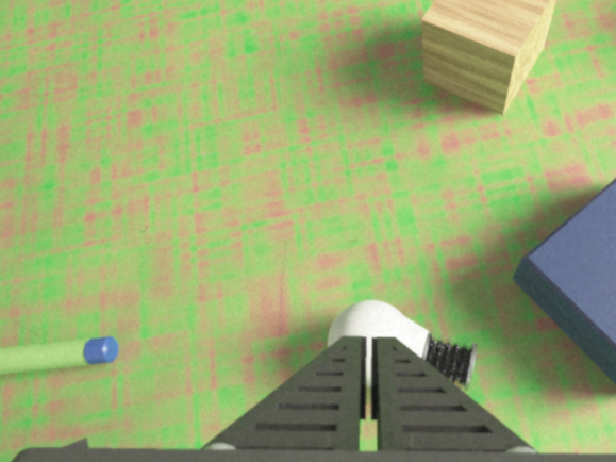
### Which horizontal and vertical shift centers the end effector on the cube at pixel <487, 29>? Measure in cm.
In the wrist camera view, aligning the jaws with the cube at pixel <487, 29> takes a move of 4.4 centimeters to the right and 6.8 centimeters up.

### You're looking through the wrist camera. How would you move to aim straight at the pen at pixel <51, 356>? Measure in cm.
The end effector points straight at the pen at pixel <51, 356> after shifting 12.1 centimeters to the left and 4.8 centimeters down.

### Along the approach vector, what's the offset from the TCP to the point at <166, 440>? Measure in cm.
Counting only the direction the gripper points, the point at <166, 440> is ahead of the jaw tips by 5.4 centimeters.

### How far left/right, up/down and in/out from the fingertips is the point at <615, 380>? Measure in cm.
I can touch the point at <615, 380> with my fingertips by moving 8.4 centimeters to the right, 4.4 centimeters down and 4.9 centimeters forward.

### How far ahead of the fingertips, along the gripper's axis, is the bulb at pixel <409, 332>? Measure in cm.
In the gripper's forward direction, the gap from the tips to the bulb at pixel <409, 332> measures 5.0 centimeters.

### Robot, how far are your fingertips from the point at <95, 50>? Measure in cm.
The point at <95, 50> is located 23.2 centimeters from the end effector's fingertips.

